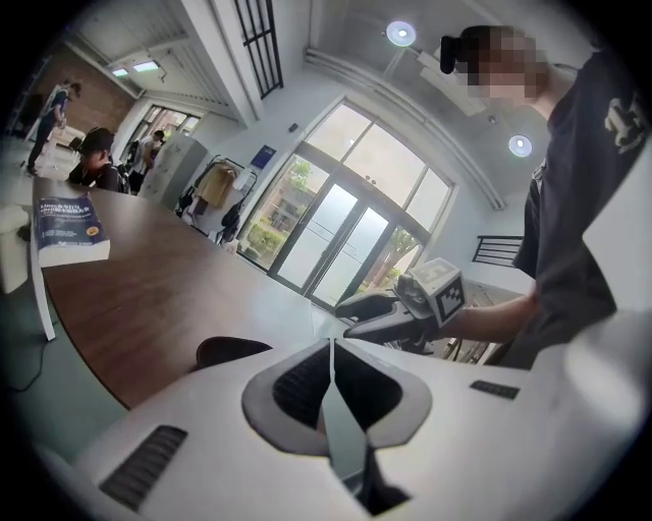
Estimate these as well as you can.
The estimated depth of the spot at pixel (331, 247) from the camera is 305 centimeters.
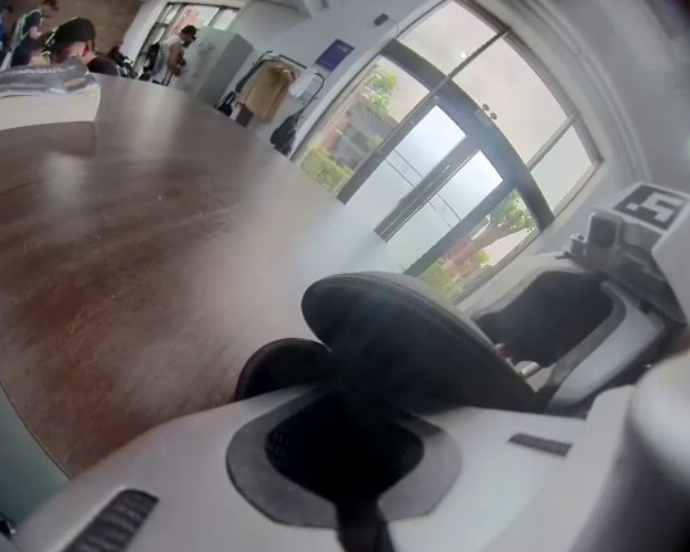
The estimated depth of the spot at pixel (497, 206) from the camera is 238 centimeters.
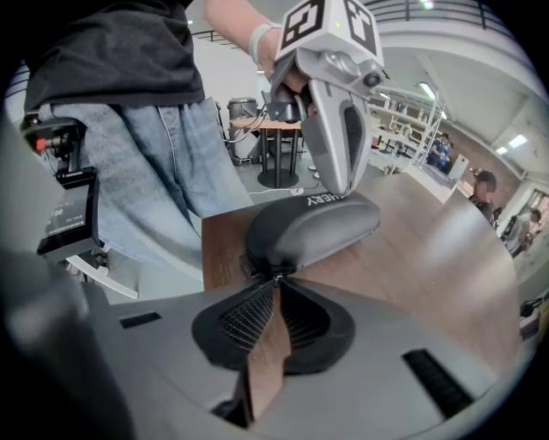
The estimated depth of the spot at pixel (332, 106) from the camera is 9 centimeters.
